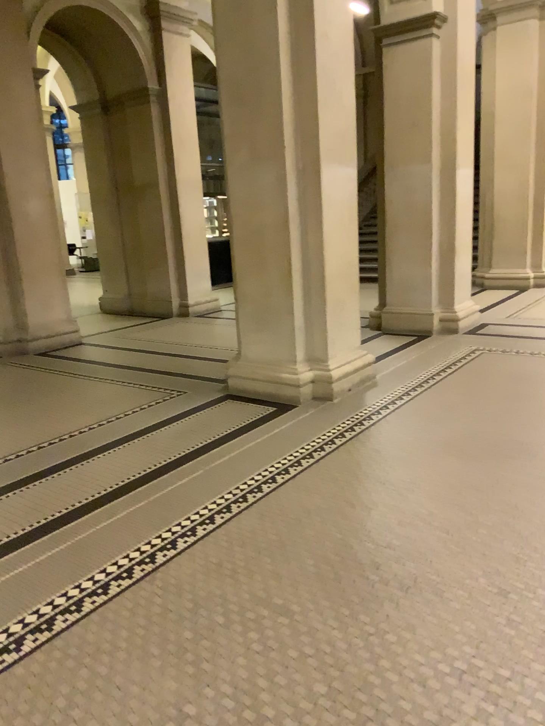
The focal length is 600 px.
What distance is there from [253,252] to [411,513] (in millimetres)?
2488

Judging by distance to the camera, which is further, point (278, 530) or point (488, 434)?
point (488, 434)

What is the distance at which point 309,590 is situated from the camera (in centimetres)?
228

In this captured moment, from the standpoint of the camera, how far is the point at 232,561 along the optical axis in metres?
2.50

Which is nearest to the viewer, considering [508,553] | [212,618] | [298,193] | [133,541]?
[212,618]

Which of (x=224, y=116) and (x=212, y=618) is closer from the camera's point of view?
(x=212, y=618)

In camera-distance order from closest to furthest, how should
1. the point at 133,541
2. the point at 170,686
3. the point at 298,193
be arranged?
the point at 170,686 → the point at 133,541 → the point at 298,193

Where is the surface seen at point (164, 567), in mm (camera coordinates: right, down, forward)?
(-444, 884, 2502)

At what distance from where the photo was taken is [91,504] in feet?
10.2

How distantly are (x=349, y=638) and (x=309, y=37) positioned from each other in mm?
3800

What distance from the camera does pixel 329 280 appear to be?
4.54 m

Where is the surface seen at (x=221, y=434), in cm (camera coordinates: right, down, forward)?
(-33, 52, 399)

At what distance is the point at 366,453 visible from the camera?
354 centimetres

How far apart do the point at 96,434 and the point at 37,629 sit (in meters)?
2.07

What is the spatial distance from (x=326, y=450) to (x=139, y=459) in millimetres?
1137

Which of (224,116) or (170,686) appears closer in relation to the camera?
(170,686)

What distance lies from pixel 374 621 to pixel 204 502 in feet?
3.97

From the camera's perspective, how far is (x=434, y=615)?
6.88 feet

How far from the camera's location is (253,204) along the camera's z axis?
4488 millimetres

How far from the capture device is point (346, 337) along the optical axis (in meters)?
4.91

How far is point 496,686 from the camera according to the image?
1777 mm

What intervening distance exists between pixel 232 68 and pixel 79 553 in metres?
3.43

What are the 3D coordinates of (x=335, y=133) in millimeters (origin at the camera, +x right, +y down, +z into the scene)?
(460, -1602, 4340)
